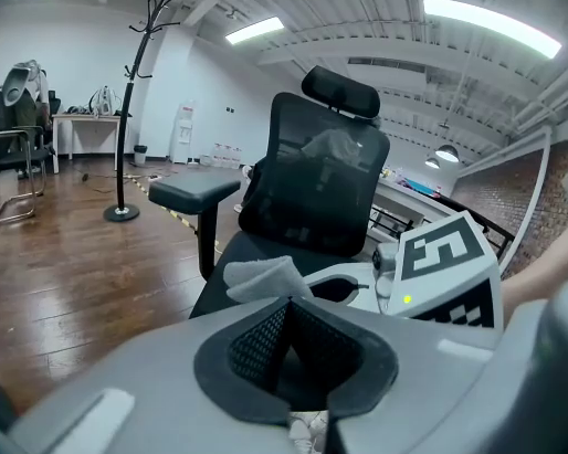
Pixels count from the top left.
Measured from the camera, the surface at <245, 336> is 0.07m away.
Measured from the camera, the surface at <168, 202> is 0.16m away.
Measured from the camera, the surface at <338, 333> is 0.07m away.
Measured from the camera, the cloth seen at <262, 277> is 0.16m away.
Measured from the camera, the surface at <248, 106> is 3.45m away.
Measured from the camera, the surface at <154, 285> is 0.70m away.
